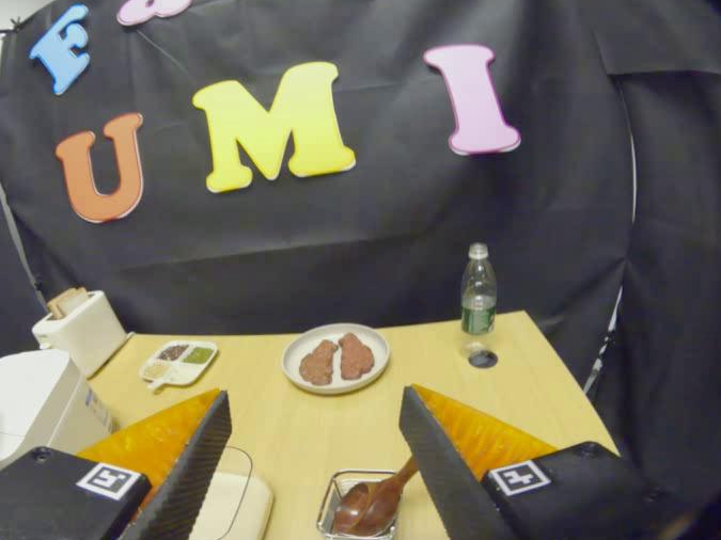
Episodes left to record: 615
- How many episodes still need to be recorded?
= 615 episodes
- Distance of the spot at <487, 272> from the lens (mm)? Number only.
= 552
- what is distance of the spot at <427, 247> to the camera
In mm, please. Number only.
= 801
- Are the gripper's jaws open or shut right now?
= The gripper is open.
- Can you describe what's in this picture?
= A two-fingered gripper is held over a light wooden table with food, a bottle, a toaster and wooden utensils on it, in front of a black cloth with colourful letters.
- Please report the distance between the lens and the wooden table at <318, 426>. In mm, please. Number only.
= 480
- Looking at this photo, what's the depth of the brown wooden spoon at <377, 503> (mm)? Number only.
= 252
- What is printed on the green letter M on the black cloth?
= The M is yellow, with nothing printed on it.
